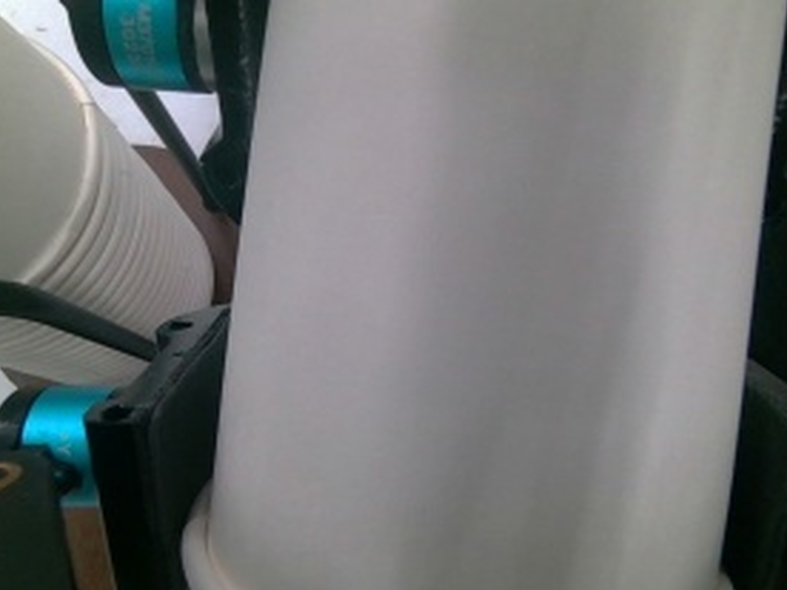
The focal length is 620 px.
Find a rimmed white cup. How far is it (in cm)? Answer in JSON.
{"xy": [491, 257], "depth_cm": 5.5}
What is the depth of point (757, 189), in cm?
6.1
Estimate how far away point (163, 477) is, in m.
0.070
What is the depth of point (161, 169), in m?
0.238
